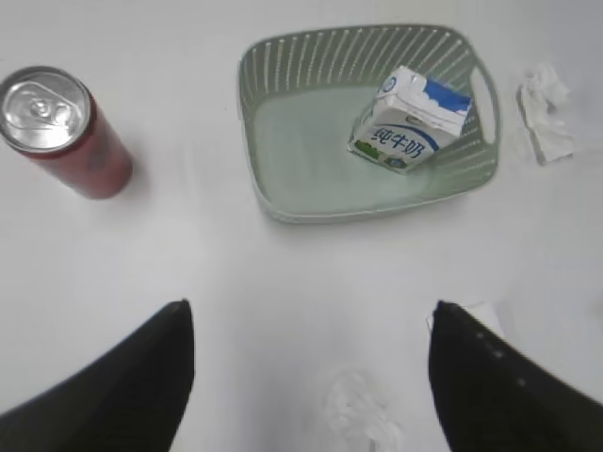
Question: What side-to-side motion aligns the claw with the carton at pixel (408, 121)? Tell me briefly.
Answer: 0.077 meters to the right, approximately.

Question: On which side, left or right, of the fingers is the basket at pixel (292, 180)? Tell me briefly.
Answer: Confirmed: left.

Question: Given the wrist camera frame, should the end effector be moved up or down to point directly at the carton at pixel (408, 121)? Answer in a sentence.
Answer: It has to go up to point at the carton at pixel (408, 121).

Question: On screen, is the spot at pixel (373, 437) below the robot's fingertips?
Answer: Yes.

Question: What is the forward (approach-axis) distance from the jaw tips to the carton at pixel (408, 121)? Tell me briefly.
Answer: It's 0.260 meters.

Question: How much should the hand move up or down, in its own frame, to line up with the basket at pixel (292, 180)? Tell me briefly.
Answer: Go 0.054 meters down.

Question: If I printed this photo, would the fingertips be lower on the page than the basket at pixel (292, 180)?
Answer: Yes.

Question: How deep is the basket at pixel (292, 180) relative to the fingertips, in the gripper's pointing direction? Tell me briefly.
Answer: About 0.328 meters along the axis.

